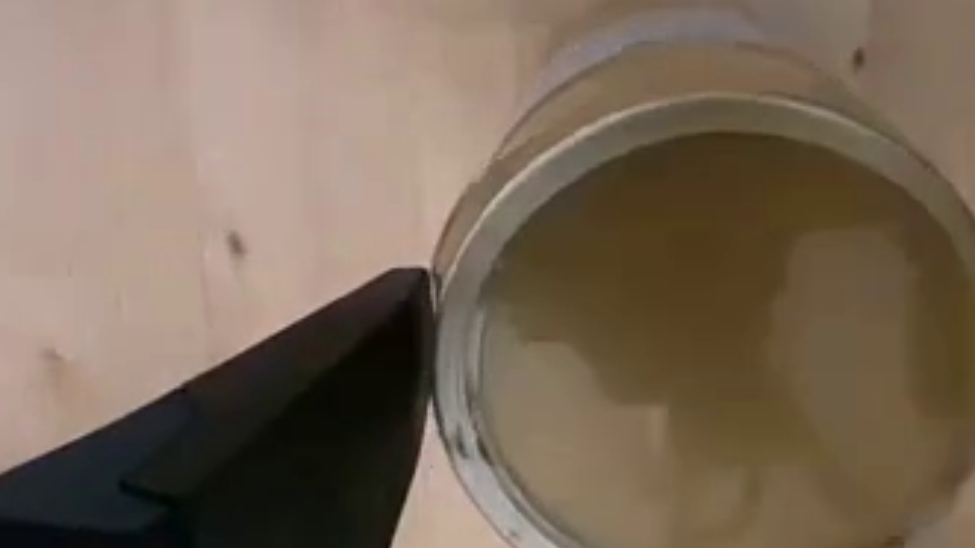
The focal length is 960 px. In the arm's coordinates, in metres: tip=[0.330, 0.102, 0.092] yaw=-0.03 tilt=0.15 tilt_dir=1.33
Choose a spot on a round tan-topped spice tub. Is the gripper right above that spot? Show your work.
Round tan-topped spice tub: at (717, 340)
Spot straight below the gripper: (717, 323)
Error right in the image ≈ -0.001 m
Error up in the image ≈ 0.004 m
Image right, in the arm's axes = (cos(yaw), sin(yaw)) = (cos(-0.03), sin(-0.03)) = (1.000, -0.030)
Image up, in the arm's axes = (-sin(yaw), cos(yaw)) = (0.030, 1.000)
Move = error right × image right + error up × image up = -0.001 × (1.000, -0.030) + 0.004 × (0.030, 1.000) = (-0.001, 0.004) m
Target = tip + move = (0.330, 0.102) + (-0.001, 0.004) = (0.329, 0.106) m
Distance to move = √((-0.001)² + 0.004²) = 0.004 m
Lined up (within 0.02 m)? 0.004 < 0.02, so yes
